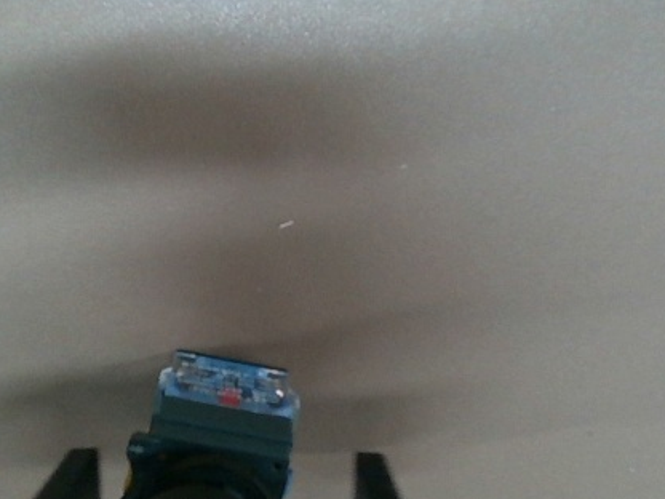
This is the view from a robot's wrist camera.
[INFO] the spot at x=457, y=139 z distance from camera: 16.1 cm
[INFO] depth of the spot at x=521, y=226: 17.0 cm
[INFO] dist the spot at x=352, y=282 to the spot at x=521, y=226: 4.7 cm
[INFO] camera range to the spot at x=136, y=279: 16.1 cm
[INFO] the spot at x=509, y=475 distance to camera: 19.2 cm
